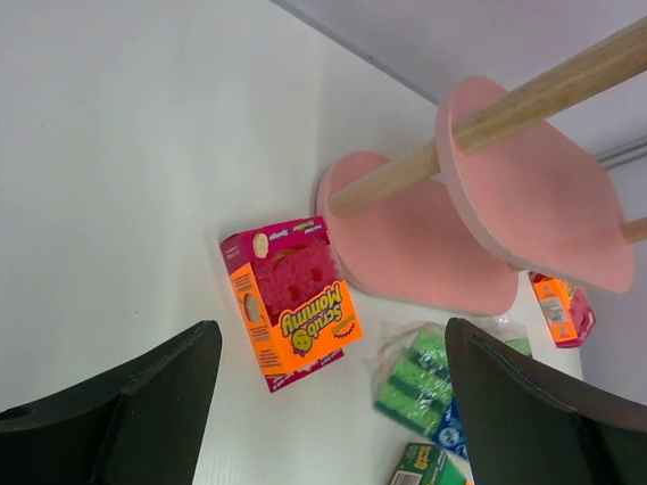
Please estimate the fingertips' distance from the magenta pack @ (295, 301). (Unit: metres) Use a full sentence.
Measured at the fingertips, my distance to the magenta pack @ (295, 301) is 0.268 m.
